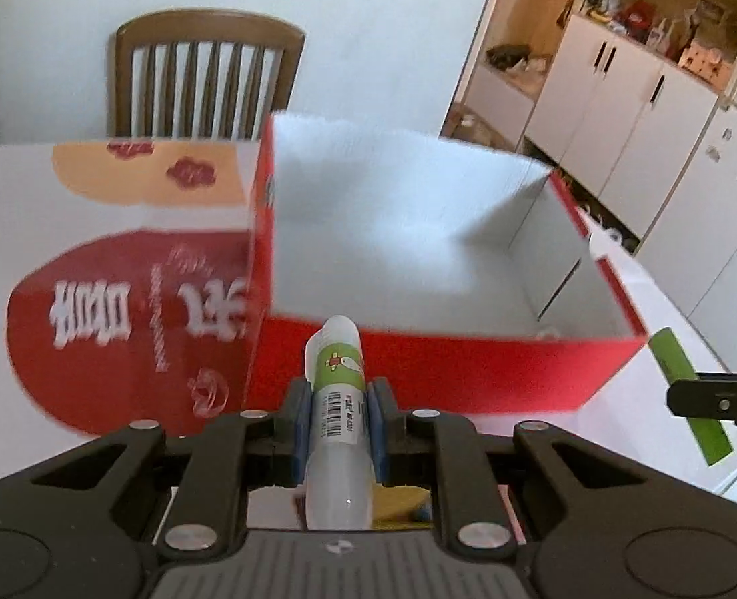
**Could you check which is nearer to the camera, point (449, 325) or the red box at pixel (444, 367)?**
It's the red box at pixel (444, 367).

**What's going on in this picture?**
A black gripper holds a whitish tube in front of an open container on a table, with a wooden chair and white cabinets behind.

**If I drew a straight line from the red box at pixel (444, 367) to the green label at pixel (337, 399), how long would it be?**
Estimated: 0.168 m.

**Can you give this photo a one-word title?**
Tabletop

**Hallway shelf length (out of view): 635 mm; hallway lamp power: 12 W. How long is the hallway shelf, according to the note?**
635 mm

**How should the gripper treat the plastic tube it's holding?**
Hold it gently without squeezing hard

